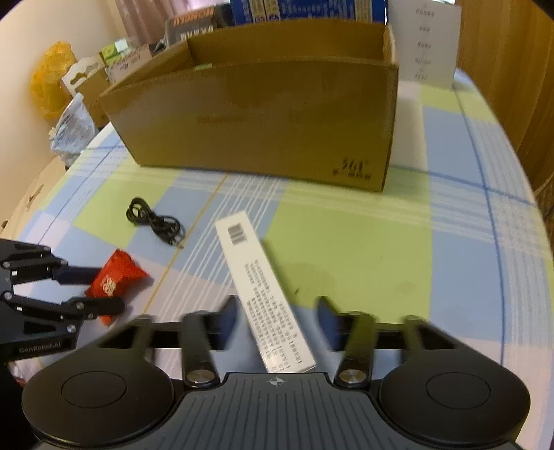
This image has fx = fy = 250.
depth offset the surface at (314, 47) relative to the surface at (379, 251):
98 mm
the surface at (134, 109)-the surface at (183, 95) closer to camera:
the surface at (183, 95)
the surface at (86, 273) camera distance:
194 mm
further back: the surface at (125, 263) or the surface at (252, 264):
the surface at (125, 263)
